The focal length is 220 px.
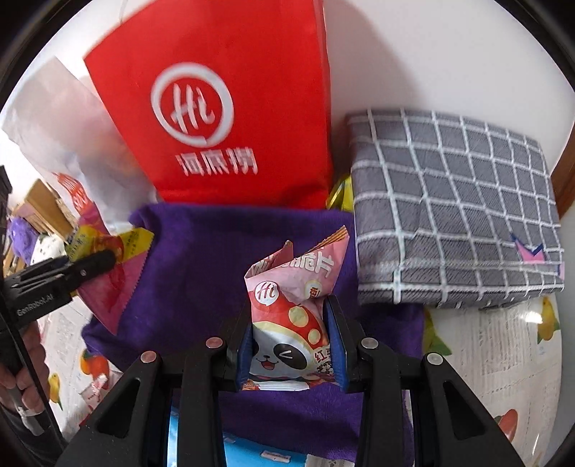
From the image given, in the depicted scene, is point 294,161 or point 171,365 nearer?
point 171,365

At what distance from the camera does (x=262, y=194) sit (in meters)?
0.231

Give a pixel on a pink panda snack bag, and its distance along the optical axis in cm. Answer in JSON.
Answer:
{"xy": [293, 323], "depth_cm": 9.4}

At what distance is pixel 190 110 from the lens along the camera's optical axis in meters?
0.151

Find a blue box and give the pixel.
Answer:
(252, 456)

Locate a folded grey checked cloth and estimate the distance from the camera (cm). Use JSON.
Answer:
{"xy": [449, 208], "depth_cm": 17.5}

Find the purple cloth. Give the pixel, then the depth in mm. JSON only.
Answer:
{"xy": [201, 259], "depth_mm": 242}

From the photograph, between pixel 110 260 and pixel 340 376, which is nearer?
pixel 340 376

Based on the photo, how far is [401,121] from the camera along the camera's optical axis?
21.4 centimetres

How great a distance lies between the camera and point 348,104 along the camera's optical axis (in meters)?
0.233

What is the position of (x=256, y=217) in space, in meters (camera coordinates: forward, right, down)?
(0.236, -0.039, -0.030)

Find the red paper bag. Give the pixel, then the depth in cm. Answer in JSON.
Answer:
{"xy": [222, 107], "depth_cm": 14.8}

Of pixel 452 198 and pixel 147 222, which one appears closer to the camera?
pixel 452 198

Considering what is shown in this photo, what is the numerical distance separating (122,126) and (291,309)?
254 mm

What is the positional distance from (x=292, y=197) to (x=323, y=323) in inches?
6.06

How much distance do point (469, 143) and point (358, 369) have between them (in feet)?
0.956

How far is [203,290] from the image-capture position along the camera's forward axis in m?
0.222

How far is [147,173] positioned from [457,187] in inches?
14.52

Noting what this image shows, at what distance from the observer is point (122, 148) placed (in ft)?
0.713

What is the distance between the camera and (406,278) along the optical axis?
15.1 centimetres

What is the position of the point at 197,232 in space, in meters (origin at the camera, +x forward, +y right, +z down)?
(0.259, -0.119, -0.015)

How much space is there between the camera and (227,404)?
150 mm
